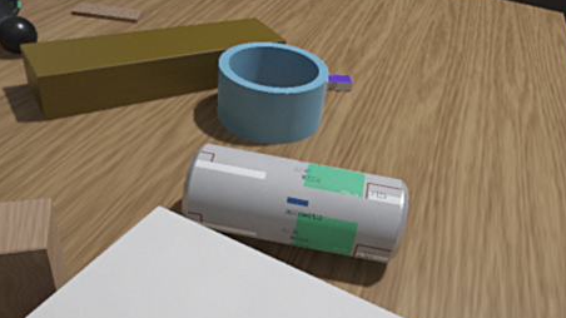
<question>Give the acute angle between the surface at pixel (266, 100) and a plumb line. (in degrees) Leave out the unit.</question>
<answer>0</answer>
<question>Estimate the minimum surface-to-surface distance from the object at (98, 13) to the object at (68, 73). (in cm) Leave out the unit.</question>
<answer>10.5</answer>
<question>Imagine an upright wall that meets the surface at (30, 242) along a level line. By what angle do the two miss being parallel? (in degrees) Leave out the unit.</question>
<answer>88</answer>
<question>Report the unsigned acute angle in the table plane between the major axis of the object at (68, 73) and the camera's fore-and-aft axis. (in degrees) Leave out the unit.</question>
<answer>54</answer>
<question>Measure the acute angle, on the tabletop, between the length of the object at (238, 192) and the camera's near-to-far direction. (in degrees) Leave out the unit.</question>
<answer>84</answer>
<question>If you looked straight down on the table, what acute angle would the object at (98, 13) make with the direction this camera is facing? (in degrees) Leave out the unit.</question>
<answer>89</answer>
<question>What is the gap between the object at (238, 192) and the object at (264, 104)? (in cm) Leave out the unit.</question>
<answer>7.0</answer>
